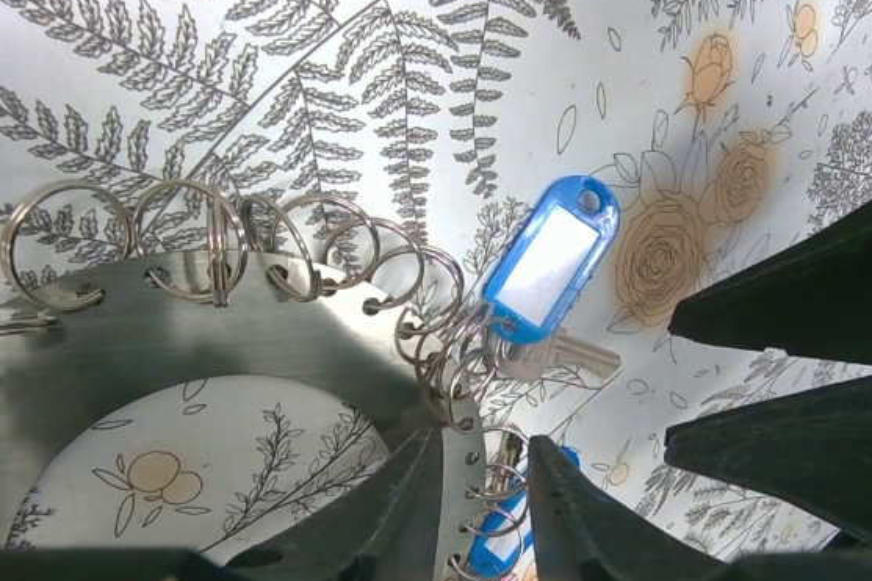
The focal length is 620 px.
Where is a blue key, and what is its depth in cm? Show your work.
Location: (548, 267)
Endpoints: (502, 337), (599, 182)
Apparent span = √((599 - 502)² + (337 - 182)²) = 183 px
True span ≈ 5.0 cm
Distance = focal length × true span / apparent span = 620 × 5.0 / 183 = 16.9 cm
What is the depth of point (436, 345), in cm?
16.1
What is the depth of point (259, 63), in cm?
11.7
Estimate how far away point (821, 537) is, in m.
0.34
